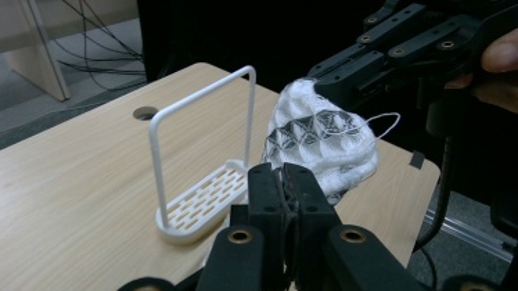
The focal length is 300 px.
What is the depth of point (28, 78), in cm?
171.6
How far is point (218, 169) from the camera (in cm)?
47.4
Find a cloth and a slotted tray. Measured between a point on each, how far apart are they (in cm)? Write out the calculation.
Cloth: at (323, 135), depth ≈ 14.5 cm
Slotted tray: at (198, 198), depth ≈ 43.2 cm
Difference in the image plane ≈ 12.8 cm
Depth difference = 43.2 − 14.5 = 28.7 cm
Distance = √(difference in the image plane² + depth difference²) = √(12.8² + 28.7²) = 31.4 cm
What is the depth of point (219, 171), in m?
0.47
